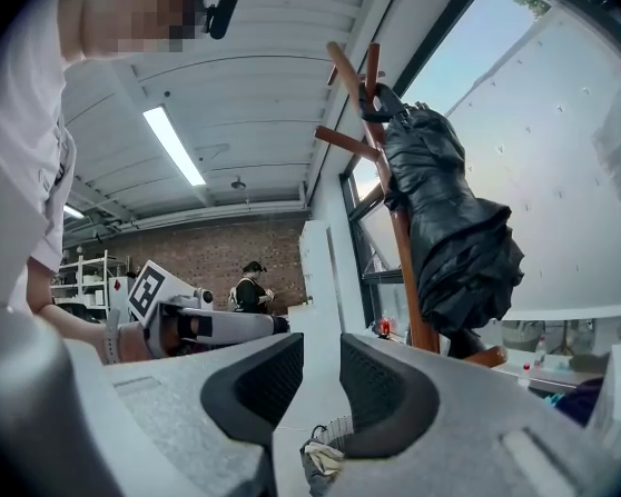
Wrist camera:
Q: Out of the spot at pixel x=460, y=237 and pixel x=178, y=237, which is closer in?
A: spot at pixel x=460, y=237
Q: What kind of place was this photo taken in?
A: It was taken indoors, in a workshop-like room with a brick wall and large windows.
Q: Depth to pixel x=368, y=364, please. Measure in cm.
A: 7
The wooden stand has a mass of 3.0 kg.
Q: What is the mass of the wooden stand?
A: It is 3.0 kg.
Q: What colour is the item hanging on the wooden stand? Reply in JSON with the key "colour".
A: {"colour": "black"}
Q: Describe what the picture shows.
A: A gripper's open jaws are in the foreground of a bright room, with a dark item hanging on a wooden stand, a person close by on the left and another person standing in the background.
